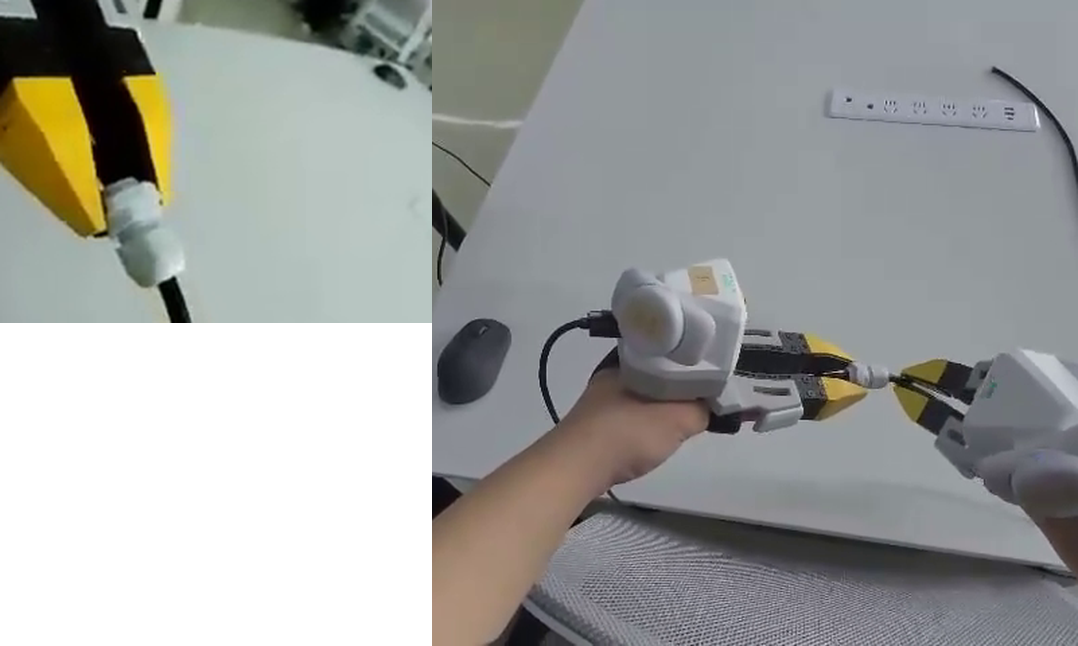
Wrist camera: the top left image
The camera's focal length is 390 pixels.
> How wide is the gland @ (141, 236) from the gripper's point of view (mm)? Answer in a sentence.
The physical width of the gland @ (141, 236) comes out to 15 mm.
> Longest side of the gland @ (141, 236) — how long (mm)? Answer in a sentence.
From one end to the other, the gland @ (141, 236) is roughly 31 mm.
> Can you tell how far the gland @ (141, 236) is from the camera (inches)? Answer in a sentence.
From where the picture was taken, the gland @ (141, 236) is about 4.2 in away.
